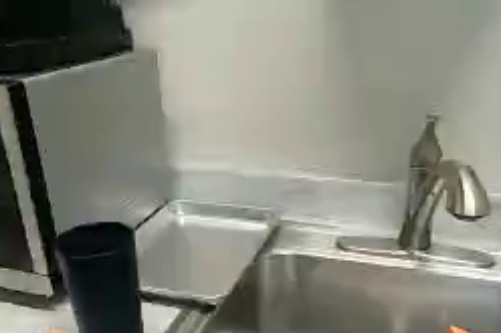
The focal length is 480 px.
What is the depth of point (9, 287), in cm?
68.9
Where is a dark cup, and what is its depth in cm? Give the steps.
Pixel: (104, 323)
Opposite edges: (70, 303), (138, 293)
Apparent size = sqrt((138 - 70)**2 + (303 - 293)**2) = 69 px
Real size ~ 7.5 cm
Distance = focal length * real size / apparent size = 480 * 7.5 / 69 = 52.2 cm
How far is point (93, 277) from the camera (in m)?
0.51
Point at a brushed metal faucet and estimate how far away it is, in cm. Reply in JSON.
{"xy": [455, 182], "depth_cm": 59.7}
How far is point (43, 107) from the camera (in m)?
0.60
